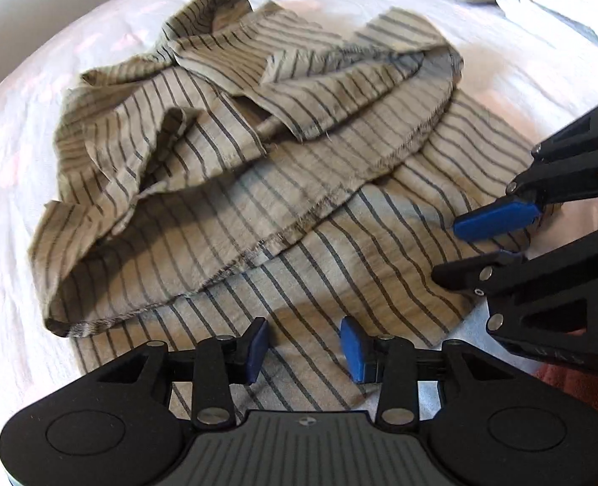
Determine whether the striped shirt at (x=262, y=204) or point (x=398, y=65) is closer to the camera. The striped shirt at (x=262, y=204).
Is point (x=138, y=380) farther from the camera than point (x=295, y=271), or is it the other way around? Point (x=295, y=271).
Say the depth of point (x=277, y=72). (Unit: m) 0.220 meters.
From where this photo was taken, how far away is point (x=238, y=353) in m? 0.102 meters.
